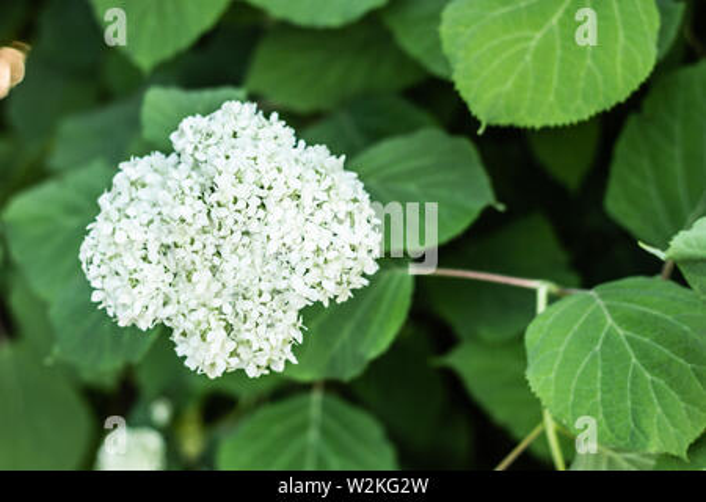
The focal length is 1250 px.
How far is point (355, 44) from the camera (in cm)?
88.4
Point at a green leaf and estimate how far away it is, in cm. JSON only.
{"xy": [308, 438], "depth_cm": 81.6}
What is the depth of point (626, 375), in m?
0.647
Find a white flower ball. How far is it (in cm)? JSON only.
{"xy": [231, 240], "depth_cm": 60.8}
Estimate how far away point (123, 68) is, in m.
1.001
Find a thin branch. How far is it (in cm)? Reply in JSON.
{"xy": [504, 280], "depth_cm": 74.1}
